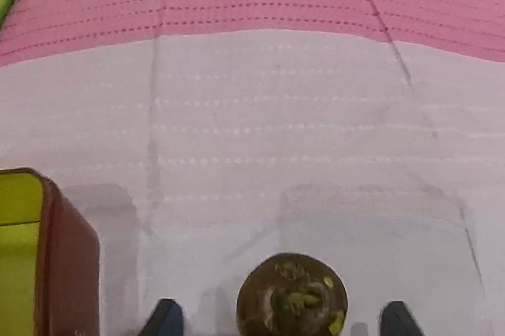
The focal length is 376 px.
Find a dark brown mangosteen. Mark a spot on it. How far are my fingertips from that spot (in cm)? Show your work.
Where the fingertips would meet: at (279, 308), depth ~ 13.1 cm
Dark brown mangosteen: at (292, 317), depth ~ 12.4 cm
Forward = object depth - fingertip depth = 12.4 - 13.1 = -0.7 cm
Right of the fingertips ~ 0.4 cm
Down from the fingertips ~ 0.1 cm
Straight-line distance = sqrt(forward**2 + right**2 + down**2) = sqrt((-0.7)**2 + 0.4**2 + 0.1**2) = 0.8 cm
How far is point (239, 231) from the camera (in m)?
0.160
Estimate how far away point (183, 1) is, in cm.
22.9
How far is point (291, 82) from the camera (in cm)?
20.0
